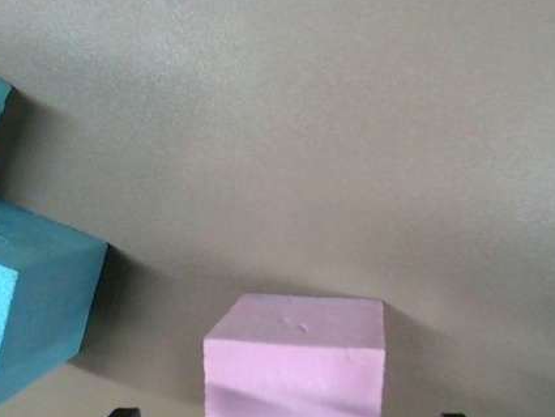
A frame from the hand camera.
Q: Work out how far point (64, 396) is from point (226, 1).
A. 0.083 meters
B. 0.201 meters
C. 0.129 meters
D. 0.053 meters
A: B. 0.201 meters
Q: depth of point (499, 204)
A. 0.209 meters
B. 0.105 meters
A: A. 0.209 meters
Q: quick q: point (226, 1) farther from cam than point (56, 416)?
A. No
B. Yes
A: A. No
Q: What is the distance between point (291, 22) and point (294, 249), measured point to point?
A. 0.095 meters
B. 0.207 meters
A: A. 0.095 meters
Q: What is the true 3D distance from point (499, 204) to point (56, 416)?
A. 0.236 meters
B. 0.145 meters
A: A. 0.236 meters
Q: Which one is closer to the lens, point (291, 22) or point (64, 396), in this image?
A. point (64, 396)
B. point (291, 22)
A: B. point (291, 22)
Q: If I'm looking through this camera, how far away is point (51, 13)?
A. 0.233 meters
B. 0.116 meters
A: A. 0.233 meters
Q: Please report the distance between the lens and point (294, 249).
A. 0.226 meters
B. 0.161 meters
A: A. 0.226 meters
